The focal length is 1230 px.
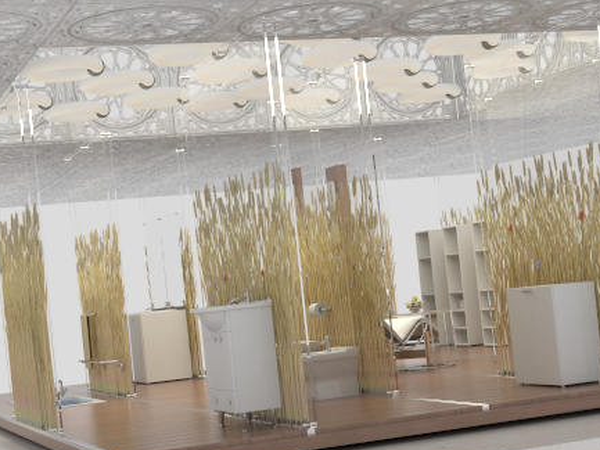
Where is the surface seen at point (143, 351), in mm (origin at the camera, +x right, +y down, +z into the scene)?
(-1763, 1421, 13712)

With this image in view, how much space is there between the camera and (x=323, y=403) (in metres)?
9.34

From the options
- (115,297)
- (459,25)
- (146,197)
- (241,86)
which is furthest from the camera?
(146,197)

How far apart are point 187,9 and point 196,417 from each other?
3.06 metres

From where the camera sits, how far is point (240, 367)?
7902 millimetres

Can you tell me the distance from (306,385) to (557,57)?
3.25m

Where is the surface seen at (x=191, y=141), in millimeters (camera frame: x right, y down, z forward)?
(-818, -626, 9287)

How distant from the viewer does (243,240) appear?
27.6 feet

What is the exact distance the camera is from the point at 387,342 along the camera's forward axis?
9472 mm

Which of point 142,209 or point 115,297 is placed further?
point 142,209

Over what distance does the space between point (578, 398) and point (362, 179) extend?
7.72 feet

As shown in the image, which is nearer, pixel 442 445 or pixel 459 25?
pixel 442 445

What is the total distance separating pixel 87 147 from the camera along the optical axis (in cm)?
1243

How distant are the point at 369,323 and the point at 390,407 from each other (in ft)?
3.74

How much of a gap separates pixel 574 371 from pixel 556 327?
0.35 meters

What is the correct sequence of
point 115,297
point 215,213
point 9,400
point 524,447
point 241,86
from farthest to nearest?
1. point 9,400
2. point 115,297
3. point 215,213
4. point 241,86
5. point 524,447

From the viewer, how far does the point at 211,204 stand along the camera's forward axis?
8.98 m

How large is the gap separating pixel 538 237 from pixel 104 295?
15.4ft

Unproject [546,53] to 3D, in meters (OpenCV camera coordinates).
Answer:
(1.82, -1.27, 9.36)

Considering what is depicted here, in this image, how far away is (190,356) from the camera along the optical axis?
1396 cm

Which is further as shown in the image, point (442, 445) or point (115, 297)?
point (115, 297)

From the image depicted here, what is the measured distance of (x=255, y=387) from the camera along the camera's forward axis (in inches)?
312

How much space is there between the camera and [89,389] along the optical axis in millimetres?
13305
